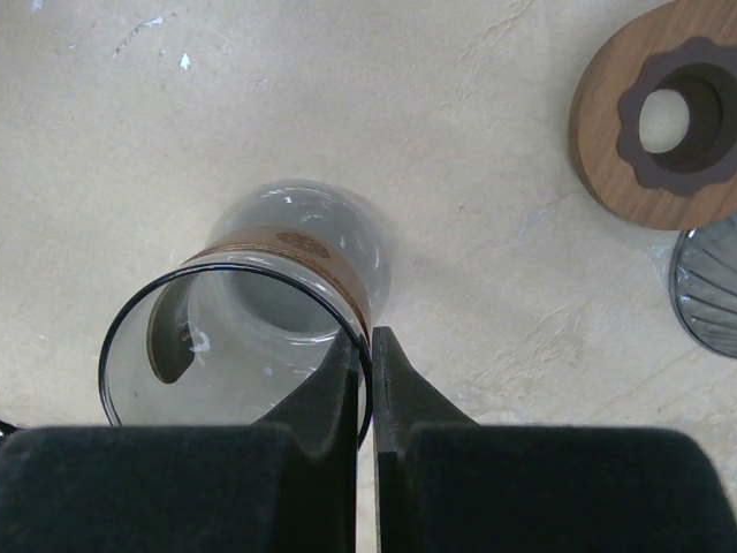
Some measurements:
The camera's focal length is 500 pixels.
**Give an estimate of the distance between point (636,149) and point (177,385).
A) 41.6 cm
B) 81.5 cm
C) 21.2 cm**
C

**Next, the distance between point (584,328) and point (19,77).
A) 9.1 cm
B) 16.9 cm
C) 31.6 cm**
C

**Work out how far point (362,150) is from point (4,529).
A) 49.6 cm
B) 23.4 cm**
B

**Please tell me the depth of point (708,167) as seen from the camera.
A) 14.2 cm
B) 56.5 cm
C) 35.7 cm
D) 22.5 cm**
D

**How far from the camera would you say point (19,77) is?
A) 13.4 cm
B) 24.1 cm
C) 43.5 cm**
B

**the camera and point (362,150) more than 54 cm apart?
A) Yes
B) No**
B

